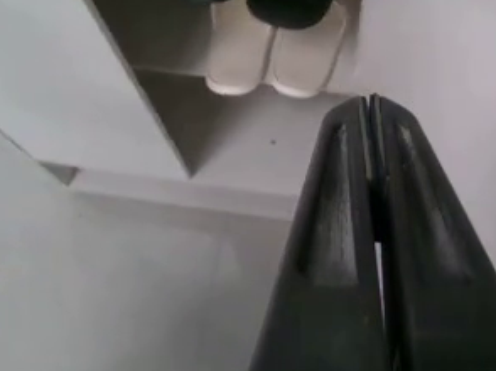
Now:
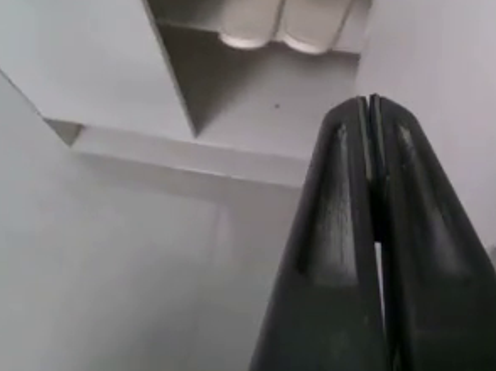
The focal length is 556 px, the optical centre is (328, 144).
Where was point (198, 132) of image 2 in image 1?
[193, 172]
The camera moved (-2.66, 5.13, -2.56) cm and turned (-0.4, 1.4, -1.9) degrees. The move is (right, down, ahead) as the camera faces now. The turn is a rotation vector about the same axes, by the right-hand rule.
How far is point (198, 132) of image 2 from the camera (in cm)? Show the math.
Match in image 1: (193, 172)
Lens distortion: small
With the camera's turn undone = (193, 172) rotated by (0.4, -1.4, 1.9) degrees = (178, 164)
Shift in y = 164 - 132 = 32 px
Pixels from centre = 164 - 144 = 20 px
Depth = (focal length * move down - pixels from centre * move ahead) / shift = (556 * 5.13 - 20 * (-2.56)) / 32 = (2852.28 - (-51.2)) / 32 = 2903.48 / 32 = 90.7 cm
